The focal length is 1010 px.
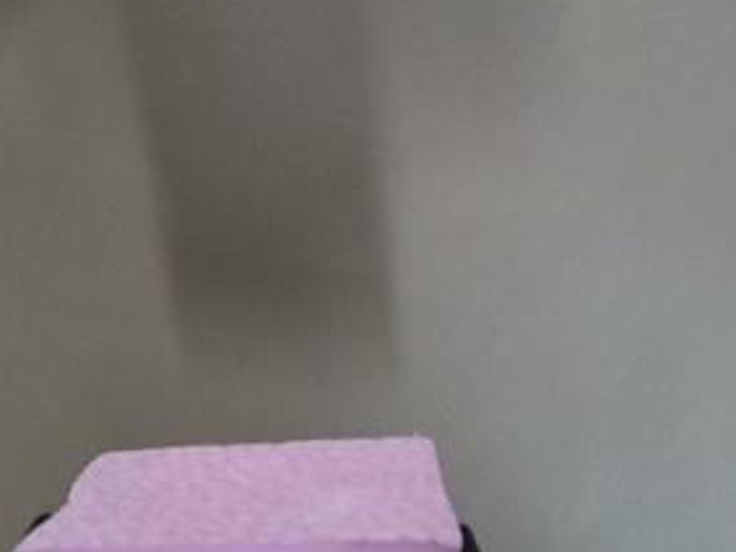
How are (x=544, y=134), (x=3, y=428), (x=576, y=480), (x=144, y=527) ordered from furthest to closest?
(x=3, y=428), (x=576, y=480), (x=544, y=134), (x=144, y=527)

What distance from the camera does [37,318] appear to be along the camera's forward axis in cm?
29.9

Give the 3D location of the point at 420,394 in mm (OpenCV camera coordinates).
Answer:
(14, 33, 289)

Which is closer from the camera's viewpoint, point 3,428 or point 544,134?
point 544,134

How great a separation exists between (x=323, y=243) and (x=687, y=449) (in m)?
0.115

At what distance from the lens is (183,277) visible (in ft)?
0.951

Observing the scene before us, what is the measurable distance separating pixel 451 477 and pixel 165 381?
88 millimetres

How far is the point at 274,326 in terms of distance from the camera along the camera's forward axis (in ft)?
0.951

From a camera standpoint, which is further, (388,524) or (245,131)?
(245,131)

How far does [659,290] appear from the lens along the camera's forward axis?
0.274 m

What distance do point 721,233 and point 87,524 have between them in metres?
0.191

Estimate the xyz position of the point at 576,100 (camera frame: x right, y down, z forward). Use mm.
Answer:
(54, -46, 264)

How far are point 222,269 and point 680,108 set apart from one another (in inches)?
5.18

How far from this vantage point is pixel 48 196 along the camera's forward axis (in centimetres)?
28.9

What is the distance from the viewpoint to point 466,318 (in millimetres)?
282

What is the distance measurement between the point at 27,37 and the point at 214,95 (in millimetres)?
57

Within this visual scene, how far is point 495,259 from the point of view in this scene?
27.7 cm

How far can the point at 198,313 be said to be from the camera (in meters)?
0.292

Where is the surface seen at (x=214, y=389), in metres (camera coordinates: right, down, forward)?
(-0.045, 0.033, 0.297)

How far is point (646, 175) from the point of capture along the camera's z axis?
0.267m

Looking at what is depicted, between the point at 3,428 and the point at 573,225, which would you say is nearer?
the point at 573,225

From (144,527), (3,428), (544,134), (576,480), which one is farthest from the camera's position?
(3,428)

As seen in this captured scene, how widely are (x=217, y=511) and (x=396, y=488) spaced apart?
2.7cm
